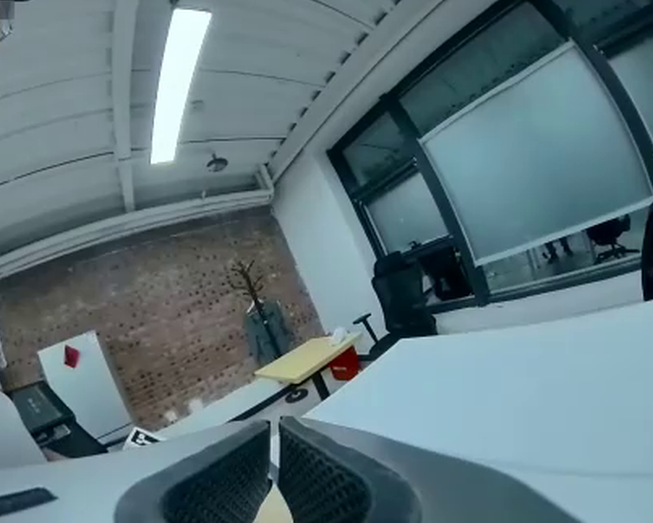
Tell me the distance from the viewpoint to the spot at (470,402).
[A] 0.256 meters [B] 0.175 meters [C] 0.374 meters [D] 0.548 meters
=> B
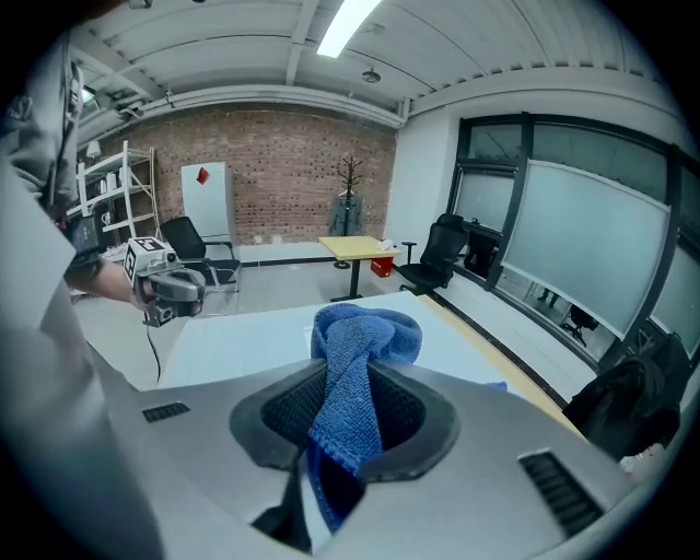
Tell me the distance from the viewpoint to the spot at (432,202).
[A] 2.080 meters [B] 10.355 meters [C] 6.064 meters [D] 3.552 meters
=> A
